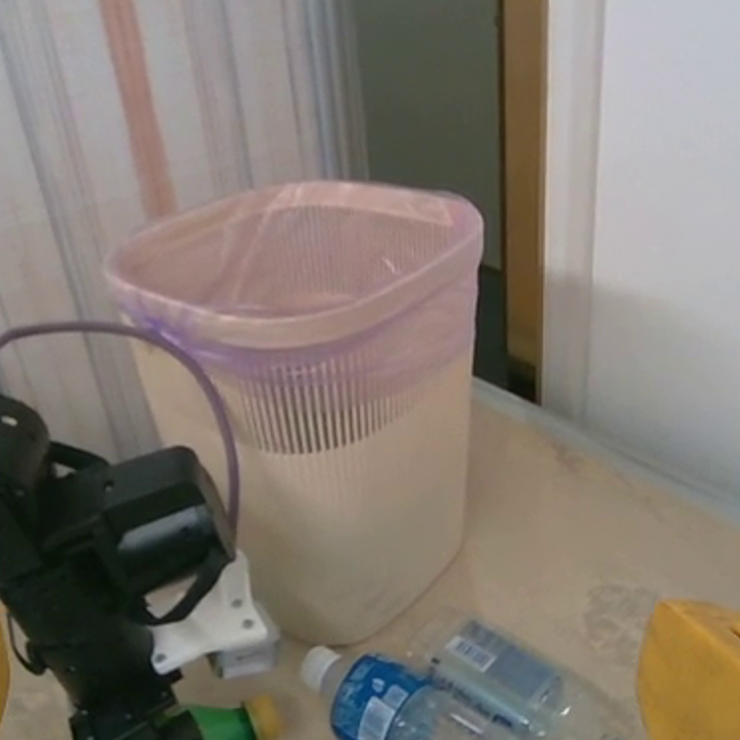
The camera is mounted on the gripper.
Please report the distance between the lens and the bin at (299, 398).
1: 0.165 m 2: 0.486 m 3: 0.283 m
2
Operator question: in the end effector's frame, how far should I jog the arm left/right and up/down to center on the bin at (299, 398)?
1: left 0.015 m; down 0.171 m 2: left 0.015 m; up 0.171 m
1
